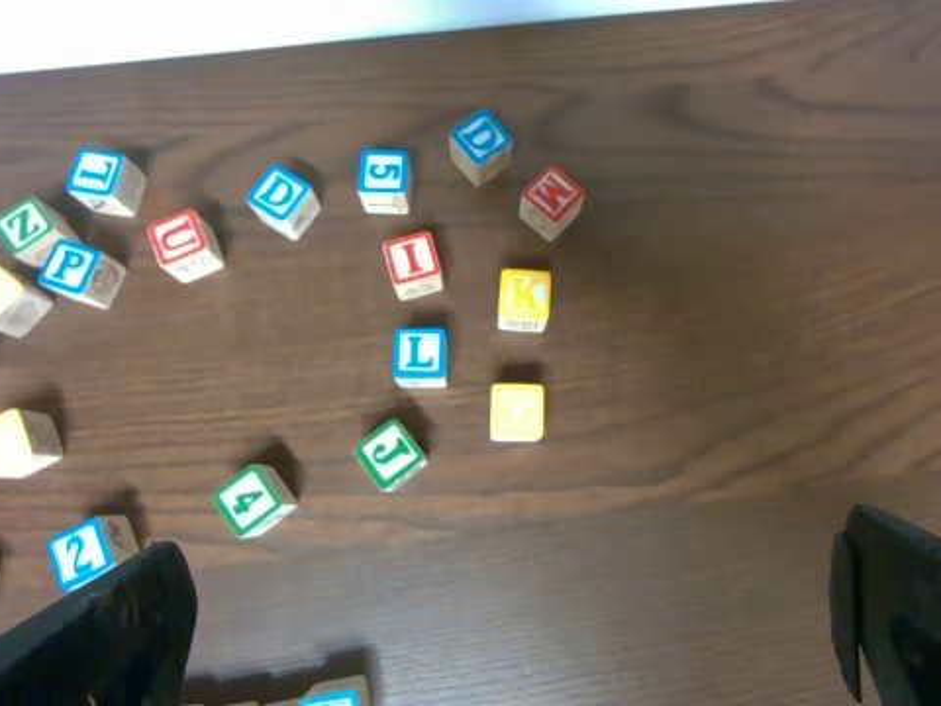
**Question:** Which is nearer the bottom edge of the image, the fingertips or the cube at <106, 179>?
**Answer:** the fingertips

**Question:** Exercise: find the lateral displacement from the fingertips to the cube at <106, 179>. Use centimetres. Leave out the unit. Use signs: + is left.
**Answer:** 24.6

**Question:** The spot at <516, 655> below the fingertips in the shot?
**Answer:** yes

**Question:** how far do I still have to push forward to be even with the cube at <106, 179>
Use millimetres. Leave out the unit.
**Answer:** 331

